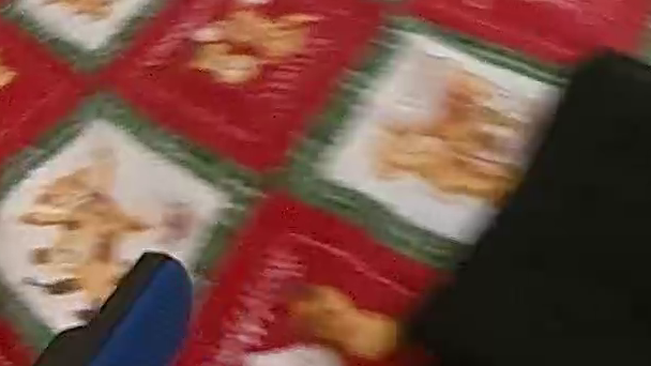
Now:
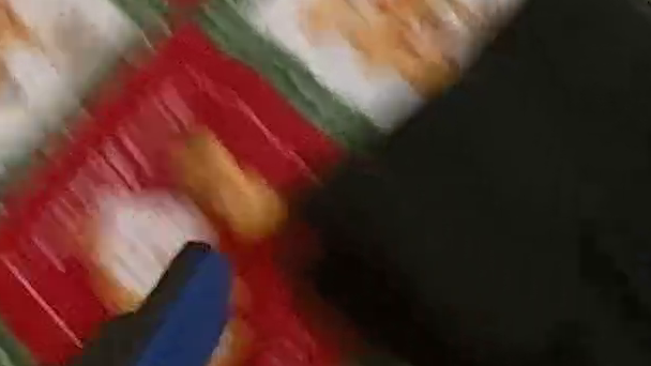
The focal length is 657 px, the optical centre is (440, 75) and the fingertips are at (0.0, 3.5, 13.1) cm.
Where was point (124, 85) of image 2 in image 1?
[232, 252]
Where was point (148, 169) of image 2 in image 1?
[274, 322]
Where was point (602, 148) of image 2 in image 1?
out of view
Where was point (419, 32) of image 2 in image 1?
[476, 150]
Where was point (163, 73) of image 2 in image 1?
[263, 235]
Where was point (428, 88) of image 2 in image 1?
[497, 198]
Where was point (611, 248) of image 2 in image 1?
out of view
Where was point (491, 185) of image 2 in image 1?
[563, 278]
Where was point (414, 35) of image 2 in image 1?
[473, 154]
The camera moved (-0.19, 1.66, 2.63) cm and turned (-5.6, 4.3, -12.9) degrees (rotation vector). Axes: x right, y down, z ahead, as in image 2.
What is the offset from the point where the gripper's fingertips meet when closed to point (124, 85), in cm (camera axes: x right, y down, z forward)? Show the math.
Same point in image 1: (232, 252)
Lens distortion: too large to triangulate
Estimated depth ≈ 16.2 cm
Right of the camera ≈ -8.5 cm
Down from the camera ≈ 0.3 cm
From the fingertips = (right, down, depth) - fingertips = (-8.5, 0.3, 16.2) - (0.0, 3.5, 13.1) = (-8.5, -3.2, 3.1) cm
Between the fingers? no
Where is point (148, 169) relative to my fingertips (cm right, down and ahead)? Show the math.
Same point in image 1: (274, 322)
Lens distortion: too large to triangulate
Estimated depth ≈ 14.9 cm
Right of the camera ≈ -7.2 cm
Down from the camera ≈ 2.3 cm
From the fingertips = (right, down, depth) - fingertips = (-7.2, 2.3, 14.9) - (0.0, 3.5, 13.1) = (-7.2, -1.2, 1.8) cm
Between the fingers? no
